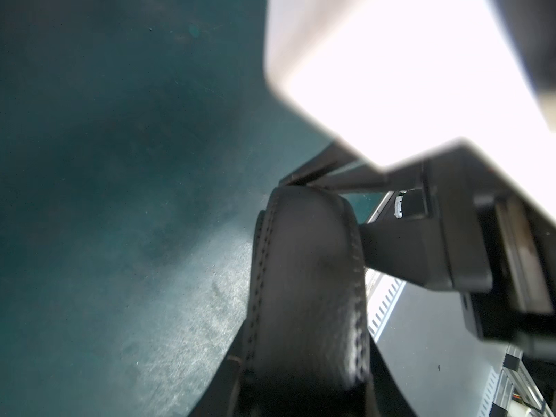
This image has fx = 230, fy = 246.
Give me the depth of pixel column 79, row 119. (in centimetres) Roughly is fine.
23 centimetres.
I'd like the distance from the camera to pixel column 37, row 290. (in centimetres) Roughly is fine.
21 centimetres.
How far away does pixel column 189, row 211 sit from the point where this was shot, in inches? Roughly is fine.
10 inches.
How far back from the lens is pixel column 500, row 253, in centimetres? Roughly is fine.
8 centimetres.
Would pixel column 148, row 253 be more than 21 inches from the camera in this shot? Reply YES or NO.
NO.
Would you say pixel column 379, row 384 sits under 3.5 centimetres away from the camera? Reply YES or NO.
NO.
